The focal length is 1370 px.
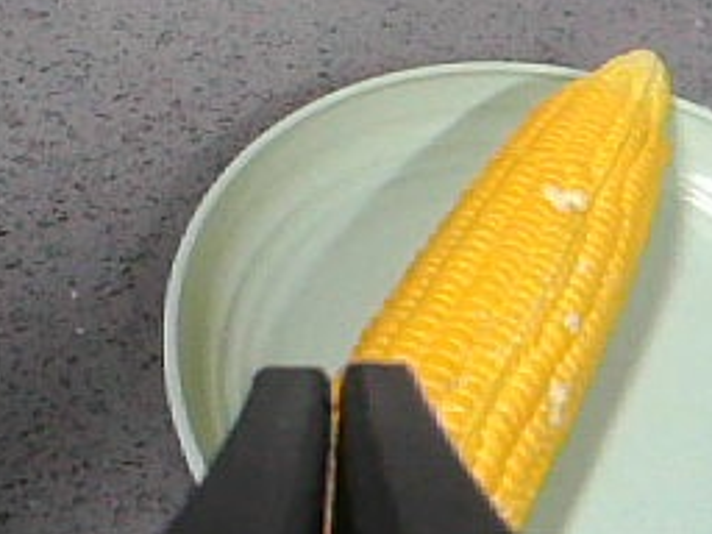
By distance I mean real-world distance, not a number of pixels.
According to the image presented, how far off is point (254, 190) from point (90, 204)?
0.162 ft

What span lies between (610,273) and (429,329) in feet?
0.168

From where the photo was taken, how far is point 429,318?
0.305 meters

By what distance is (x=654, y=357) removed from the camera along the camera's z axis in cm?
36.1

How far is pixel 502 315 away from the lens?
0.306 m

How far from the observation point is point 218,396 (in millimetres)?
324

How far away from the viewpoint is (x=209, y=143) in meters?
0.398

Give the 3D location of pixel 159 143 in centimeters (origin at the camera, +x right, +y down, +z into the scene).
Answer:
(-5.7, -3.6, 39.5)

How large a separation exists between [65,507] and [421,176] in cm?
13.3

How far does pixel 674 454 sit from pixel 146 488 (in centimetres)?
12.7

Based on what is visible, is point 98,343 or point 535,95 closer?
point 98,343

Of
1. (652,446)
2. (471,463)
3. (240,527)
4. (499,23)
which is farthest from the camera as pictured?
(499,23)

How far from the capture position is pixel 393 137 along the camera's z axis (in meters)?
0.385

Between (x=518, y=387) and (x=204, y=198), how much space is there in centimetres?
9.8

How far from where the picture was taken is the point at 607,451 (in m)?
0.341

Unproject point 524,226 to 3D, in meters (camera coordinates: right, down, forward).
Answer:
(0.039, -0.010, 0.323)

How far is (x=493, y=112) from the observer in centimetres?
39.3

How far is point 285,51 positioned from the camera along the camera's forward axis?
0.427 metres

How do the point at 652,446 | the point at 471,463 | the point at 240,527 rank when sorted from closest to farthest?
the point at 240,527 < the point at 471,463 < the point at 652,446

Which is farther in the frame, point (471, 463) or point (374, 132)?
point (374, 132)

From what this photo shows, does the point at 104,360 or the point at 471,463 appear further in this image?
the point at 104,360

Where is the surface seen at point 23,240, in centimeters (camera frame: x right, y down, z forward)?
(-8.9, -0.7, 36.5)
